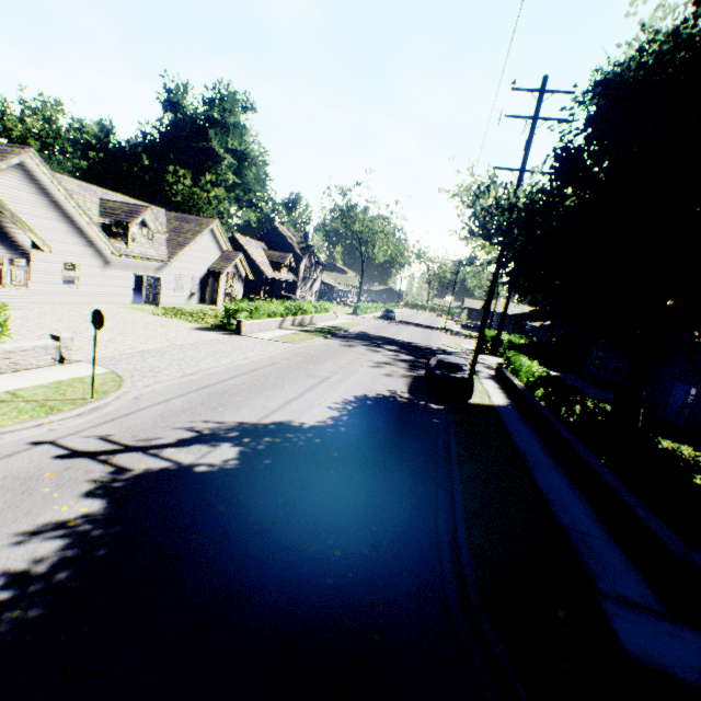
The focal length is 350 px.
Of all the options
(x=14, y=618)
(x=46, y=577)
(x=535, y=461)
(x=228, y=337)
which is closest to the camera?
(x=14, y=618)

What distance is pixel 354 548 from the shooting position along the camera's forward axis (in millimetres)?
5676

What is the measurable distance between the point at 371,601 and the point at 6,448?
7.11 metres

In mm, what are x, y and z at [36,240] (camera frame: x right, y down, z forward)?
(-15360, -5388, 17156)

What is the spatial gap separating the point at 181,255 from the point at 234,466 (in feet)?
87.0

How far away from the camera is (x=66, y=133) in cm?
5812

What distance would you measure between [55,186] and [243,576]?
23.5 meters

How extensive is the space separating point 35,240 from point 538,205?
72.6 feet

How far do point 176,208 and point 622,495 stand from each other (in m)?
73.9

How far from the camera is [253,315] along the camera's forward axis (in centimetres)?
2381

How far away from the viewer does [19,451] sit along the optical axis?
650 cm

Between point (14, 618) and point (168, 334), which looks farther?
point (168, 334)

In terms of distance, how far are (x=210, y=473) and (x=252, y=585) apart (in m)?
2.80

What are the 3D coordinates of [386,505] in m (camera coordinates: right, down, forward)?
(0.71, 3.09, 7.00)

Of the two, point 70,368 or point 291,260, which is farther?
point 291,260

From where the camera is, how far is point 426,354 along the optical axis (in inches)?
1081

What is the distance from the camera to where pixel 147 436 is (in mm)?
7898

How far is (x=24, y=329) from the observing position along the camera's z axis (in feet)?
47.2

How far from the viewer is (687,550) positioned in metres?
5.61

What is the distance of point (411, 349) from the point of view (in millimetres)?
28344

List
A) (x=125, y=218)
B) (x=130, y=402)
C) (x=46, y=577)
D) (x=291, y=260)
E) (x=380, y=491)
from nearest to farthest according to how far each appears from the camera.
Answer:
1. (x=46, y=577)
2. (x=380, y=491)
3. (x=130, y=402)
4. (x=125, y=218)
5. (x=291, y=260)

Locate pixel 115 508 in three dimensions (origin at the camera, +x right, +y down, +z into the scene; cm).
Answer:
(-372, 250, 554)

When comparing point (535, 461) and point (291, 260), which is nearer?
point (535, 461)
